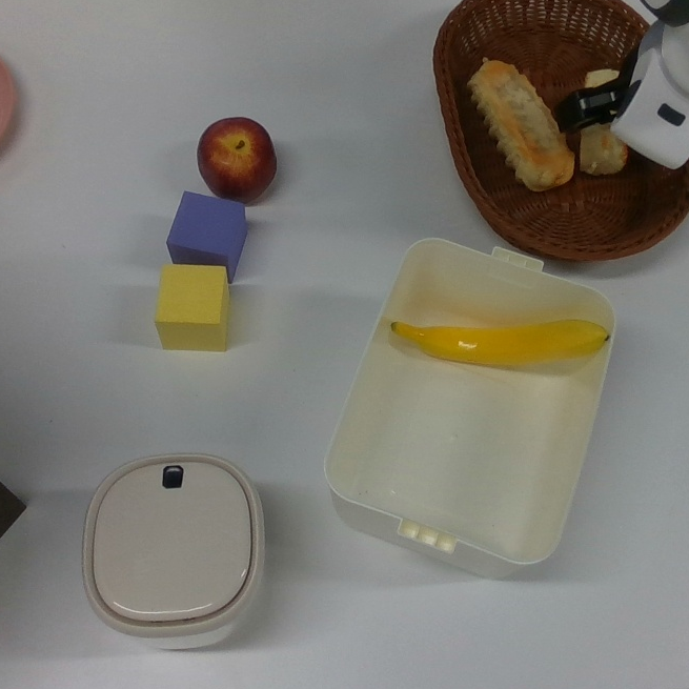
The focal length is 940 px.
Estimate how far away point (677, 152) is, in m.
0.743
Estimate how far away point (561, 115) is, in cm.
88.5
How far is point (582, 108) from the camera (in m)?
0.837
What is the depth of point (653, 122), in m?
0.738
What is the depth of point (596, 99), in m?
0.838
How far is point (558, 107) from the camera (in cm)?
88.1
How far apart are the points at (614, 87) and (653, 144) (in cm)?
10.8
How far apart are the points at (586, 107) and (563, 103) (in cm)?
3.7
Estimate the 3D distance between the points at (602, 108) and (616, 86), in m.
0.053
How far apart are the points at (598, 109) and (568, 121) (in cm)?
3.4
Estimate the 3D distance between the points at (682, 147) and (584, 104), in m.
0.121
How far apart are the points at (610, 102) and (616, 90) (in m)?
0.016
